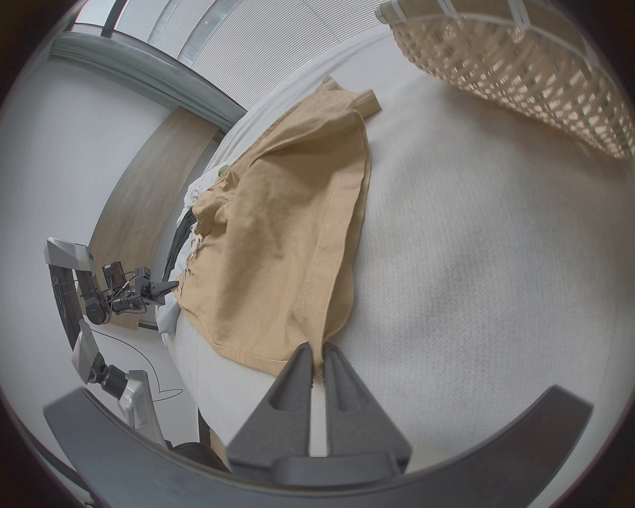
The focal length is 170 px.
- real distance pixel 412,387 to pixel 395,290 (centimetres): 5.3
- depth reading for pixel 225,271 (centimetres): 16.5
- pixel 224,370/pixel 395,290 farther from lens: pixel 224,370
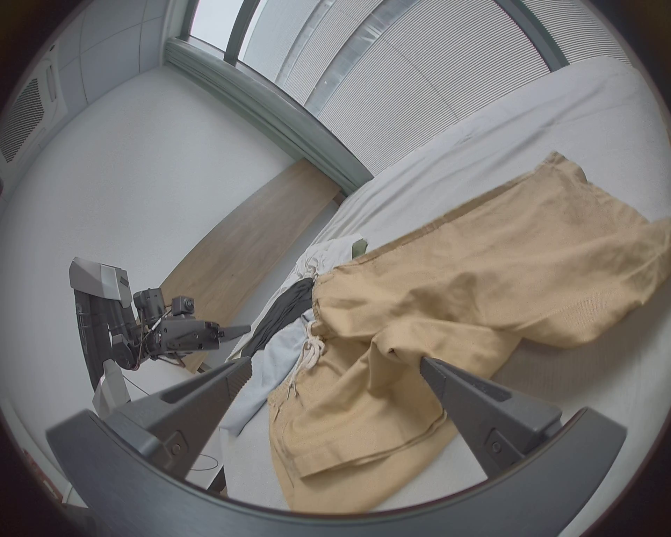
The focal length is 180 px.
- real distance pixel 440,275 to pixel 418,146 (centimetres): 110.9
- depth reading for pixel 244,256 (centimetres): 90.1
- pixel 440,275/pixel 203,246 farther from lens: pixel 203,246
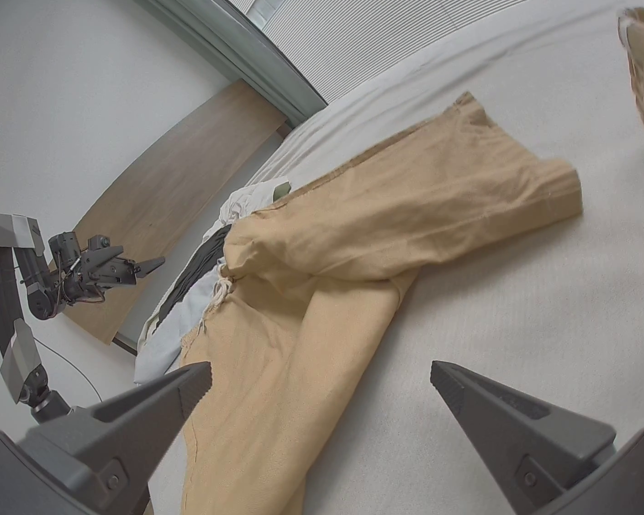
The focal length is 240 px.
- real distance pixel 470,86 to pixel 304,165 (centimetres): 40.7
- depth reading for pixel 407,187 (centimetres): 21.2
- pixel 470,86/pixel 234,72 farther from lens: pixel 234,72
